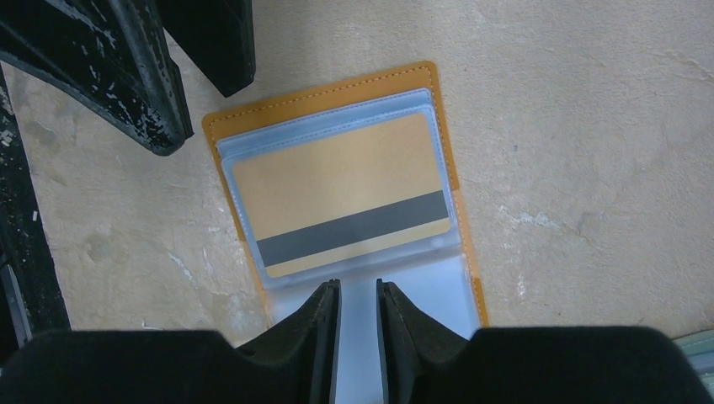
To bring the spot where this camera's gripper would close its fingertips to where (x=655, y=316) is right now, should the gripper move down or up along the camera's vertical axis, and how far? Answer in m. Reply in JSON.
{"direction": "down", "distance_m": 0.019}

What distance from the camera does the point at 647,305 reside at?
0.179 meters

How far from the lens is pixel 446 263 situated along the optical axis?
0.556 feet

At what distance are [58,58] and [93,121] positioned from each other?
9.1 cm

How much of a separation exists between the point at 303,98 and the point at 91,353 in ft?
0.454

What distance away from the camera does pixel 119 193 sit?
170 millimetres

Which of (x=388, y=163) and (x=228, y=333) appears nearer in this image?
(x=388, y=163)

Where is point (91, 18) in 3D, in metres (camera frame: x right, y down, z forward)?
(-0.060, -0.042, 0.080)

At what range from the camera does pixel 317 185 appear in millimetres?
159

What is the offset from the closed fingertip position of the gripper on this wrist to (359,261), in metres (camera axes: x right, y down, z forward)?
(0.001, -0.011, 0.020)

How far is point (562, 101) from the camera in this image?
164 millimetres

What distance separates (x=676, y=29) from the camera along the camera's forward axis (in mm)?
159

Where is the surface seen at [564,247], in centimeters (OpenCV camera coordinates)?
(9.6, 2.0, 17.4)

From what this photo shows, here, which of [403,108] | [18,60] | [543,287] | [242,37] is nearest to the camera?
[18,60]

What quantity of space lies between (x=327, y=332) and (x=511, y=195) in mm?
116

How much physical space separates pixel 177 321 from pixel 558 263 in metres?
0.189

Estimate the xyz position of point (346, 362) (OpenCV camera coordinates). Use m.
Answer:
(-0.008, 0.075, 0.174)

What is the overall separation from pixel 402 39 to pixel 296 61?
48 millimetres

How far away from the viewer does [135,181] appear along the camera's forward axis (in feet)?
0.556

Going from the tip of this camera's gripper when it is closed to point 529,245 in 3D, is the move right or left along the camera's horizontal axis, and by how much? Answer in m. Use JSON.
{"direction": "right", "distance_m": 0.082}

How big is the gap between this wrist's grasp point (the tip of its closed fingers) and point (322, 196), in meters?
0.045

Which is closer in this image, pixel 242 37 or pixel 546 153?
pixel 242 37

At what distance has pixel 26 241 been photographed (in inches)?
6.95

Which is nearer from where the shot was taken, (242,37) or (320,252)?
(242,37)

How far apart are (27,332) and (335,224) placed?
16.8 cm

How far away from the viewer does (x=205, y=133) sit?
0.166 m

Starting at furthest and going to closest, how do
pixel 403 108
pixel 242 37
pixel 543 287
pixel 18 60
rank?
1. pixel 543 287
2. pixel 403 108
3. pixel 242 37
4. pixel 18 60
